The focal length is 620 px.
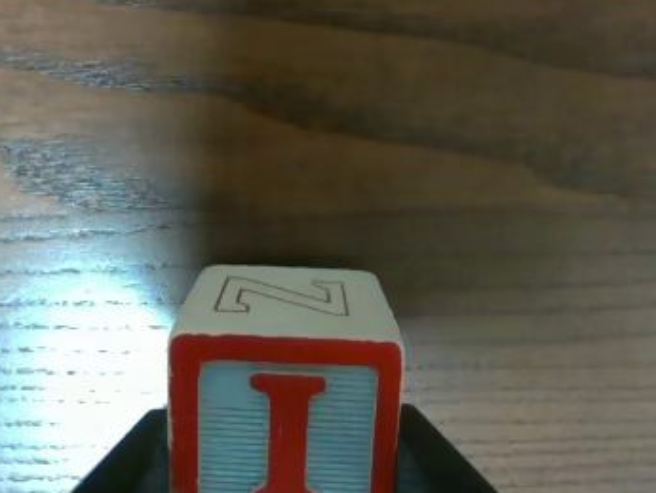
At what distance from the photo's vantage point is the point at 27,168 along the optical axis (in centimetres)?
10.4

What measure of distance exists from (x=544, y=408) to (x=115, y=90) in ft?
0.330

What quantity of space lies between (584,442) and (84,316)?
10.1 centimetres

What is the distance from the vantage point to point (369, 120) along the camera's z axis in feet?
0.351

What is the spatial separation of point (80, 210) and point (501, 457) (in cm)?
9.5

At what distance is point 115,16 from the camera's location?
9.8 centimetres

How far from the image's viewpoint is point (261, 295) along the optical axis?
0.093m

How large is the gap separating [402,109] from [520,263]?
0.036 m

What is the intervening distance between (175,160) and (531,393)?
0.081 metres

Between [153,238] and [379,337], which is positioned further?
[153,238]

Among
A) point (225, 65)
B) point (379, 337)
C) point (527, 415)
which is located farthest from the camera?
point (527, 415)

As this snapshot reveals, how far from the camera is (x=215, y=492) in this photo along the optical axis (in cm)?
8.2

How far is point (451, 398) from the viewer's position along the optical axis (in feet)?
0.405

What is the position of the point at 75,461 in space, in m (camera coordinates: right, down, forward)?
(-0.051, 0.043, 0.120)

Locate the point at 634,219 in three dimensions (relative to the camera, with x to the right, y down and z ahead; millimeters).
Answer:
(55, -5, 116)

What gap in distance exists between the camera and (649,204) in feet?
0.380

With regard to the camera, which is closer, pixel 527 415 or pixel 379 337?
pixel 379 337

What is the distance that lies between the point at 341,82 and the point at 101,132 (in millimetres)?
42

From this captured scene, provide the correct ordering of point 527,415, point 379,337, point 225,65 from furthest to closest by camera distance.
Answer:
point 527,415
point 225,65
point 379,337

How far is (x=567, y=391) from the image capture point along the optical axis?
125 millimetres

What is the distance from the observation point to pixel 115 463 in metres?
0.074

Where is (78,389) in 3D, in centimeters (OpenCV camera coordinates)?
(-4.8, 2.8, 11.6)
